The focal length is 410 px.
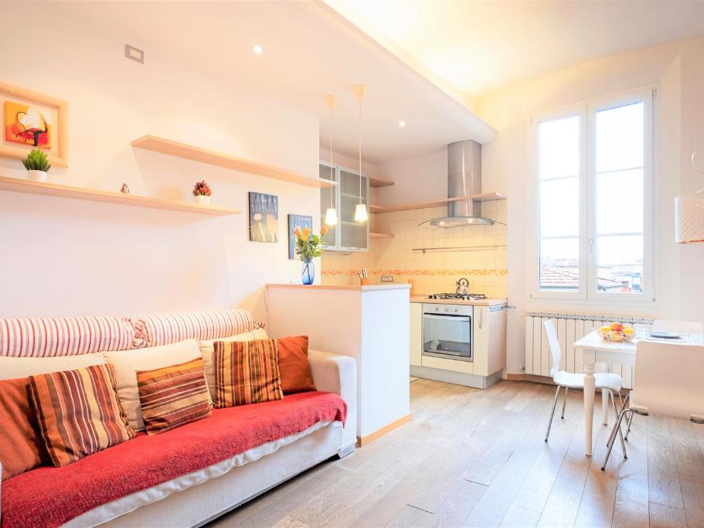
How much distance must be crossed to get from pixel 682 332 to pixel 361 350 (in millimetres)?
2364

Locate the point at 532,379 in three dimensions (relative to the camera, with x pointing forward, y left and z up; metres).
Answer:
(4.47, -1.92, -1.23)

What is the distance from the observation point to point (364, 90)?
331 cm

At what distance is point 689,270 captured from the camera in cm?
361

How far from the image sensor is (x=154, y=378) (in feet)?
6.85

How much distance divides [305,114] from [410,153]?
191 cm

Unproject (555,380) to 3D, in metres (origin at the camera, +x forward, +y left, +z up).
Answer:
(3.02, -1.46, -0.84)

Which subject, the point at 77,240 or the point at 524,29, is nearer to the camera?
the point at 77,240

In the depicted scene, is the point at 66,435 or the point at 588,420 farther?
the point at 588,420

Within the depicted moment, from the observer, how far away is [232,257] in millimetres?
3175

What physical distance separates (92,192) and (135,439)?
4.26ft

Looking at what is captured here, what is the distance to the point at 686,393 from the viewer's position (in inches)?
89.8

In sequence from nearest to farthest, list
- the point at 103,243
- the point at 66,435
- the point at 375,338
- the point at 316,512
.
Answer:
the point at 66,435 < the point at 316,512 < the point at 103,243 < the point at 375,338

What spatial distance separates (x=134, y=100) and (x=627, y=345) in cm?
349

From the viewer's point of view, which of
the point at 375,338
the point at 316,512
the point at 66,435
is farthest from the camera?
the point at 375,338

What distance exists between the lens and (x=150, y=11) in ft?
7.59

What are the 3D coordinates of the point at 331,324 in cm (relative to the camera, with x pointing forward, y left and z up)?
(293, 15, -43)

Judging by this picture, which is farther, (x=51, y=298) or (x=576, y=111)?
(x=576, y=111)

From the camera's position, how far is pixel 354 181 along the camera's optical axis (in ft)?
16.6

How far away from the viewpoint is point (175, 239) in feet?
9.18

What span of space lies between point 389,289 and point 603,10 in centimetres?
265

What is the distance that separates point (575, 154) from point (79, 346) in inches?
179

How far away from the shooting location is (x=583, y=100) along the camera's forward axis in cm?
418
